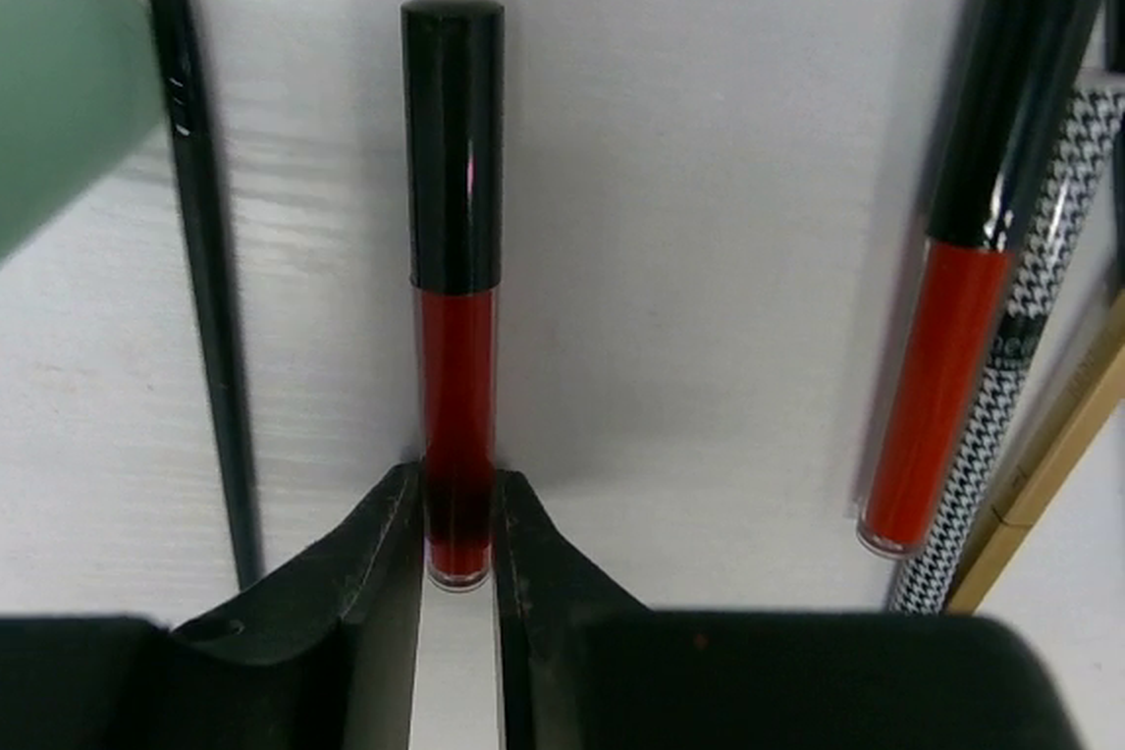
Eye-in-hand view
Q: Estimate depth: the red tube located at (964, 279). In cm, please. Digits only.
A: 11.5
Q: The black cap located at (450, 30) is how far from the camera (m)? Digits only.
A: 0.093
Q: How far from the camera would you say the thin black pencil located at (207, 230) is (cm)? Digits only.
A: 11.7
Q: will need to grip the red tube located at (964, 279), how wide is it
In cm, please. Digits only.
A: 1.1
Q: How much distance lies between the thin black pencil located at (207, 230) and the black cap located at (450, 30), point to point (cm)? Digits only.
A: 4.9
